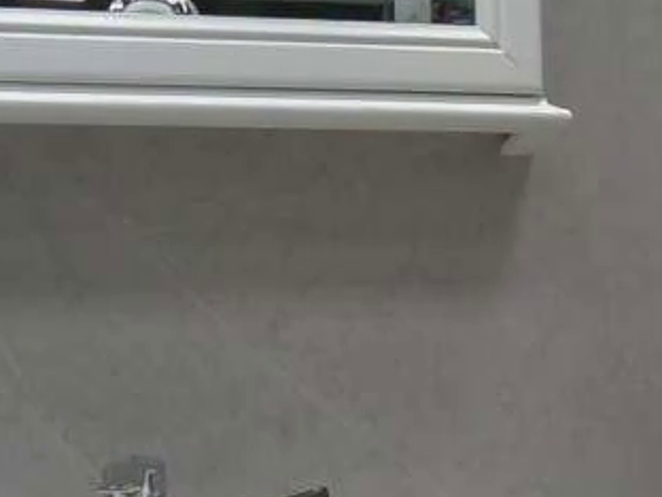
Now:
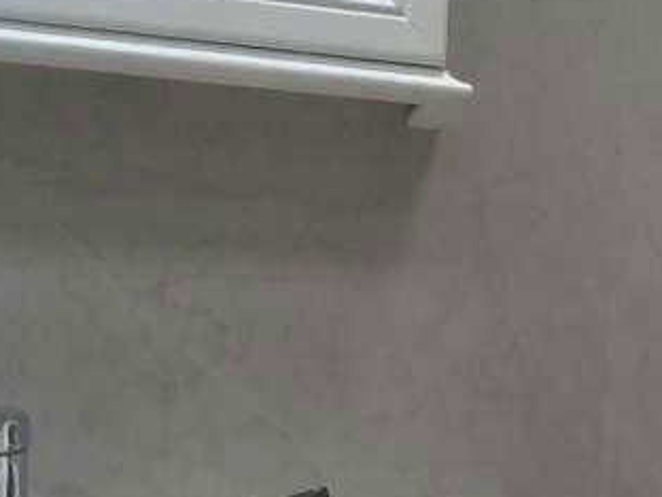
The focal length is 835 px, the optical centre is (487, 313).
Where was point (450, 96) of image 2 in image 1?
[547, 122]
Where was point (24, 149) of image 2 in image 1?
[138, 206]
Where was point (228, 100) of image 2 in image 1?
[326, 143]
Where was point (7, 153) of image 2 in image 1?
[123, 211]
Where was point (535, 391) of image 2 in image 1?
[644, 408]
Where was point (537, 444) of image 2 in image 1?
[649, 461]
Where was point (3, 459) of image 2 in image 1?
out of view
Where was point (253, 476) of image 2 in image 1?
out of view
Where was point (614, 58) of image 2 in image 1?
out of view
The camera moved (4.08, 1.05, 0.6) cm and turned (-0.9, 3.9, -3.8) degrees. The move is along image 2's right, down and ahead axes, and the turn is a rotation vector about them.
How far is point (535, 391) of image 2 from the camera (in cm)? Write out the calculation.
Match in image 1: (644, 408)
Lens distortion: small
Corrected for the turn = (644, 408) rotated by (0.9, -3.9, 3.8) degrees = (580, 402)
Parallax in x = 580 - 535 = 45 px
Pixels from centre = 580 - 487 = 93 px
Depth = (focal length * move right - pixels from centre * move ahead) / parallax = (835 * 4.08 - 93 * 0.6) / 45 = (3406.8 - 55.8) / 45 = 3351 / 45 = 74.5 cm
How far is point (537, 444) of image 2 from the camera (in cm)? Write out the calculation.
Match in image 1: (649, 461)
Lens distortion: small
Corrected for the turn = (649, 461) rotated by (0.9, -3.9, 3.8) degrees = (581, 454)
Parallax in x = 581 - 537 = 44 px
Pixels from centre = 581 - 487 = 94 px
Depth = (focal length * move right - pixels from centre * move ahead) / parallax = (835 * 4.08 - 94 * 0.6) / 44 = (3406.8 - 56.4) / 44 = 3350.4 / 44 = 76.1 cm
